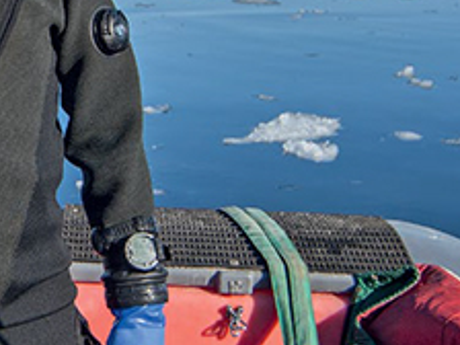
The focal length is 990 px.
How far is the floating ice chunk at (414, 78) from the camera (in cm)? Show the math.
Edges: (400, 69), (433, 87)
True size ~ 26.6 cm
Size in pixels = sqrt((433 - 400)**2 + (87 - 69)**2) = 38 px
Depth = focal length * true size / size in pixels = 990 * 26.6 / 38 = 693.0 cm
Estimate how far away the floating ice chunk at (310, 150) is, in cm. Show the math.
Edges: (282, 150), (339, 152)
True size ~ 31.4 cm
Size in pixels = sqrt((339 - 282)**2 + (152 - 150)**2) = 57 px
Depth = focal length * true size / size in pixels = 990 * 31.4 / 57 = 545.4 cm
